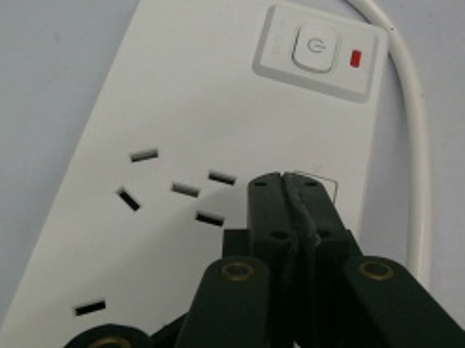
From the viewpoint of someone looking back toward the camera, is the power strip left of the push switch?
no
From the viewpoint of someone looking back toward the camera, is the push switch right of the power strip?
no
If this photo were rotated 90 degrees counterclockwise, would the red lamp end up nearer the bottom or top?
top
